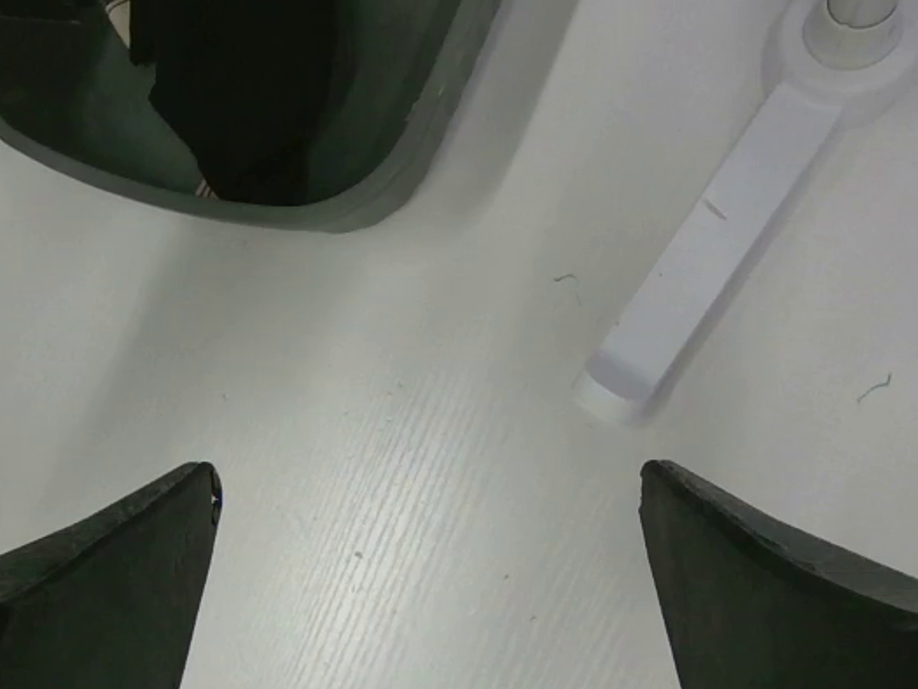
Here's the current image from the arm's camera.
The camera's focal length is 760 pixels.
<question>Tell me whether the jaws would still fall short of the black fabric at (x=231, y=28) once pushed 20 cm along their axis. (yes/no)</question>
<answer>yes</answer>
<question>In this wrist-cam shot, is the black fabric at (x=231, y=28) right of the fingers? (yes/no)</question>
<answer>no</answer>
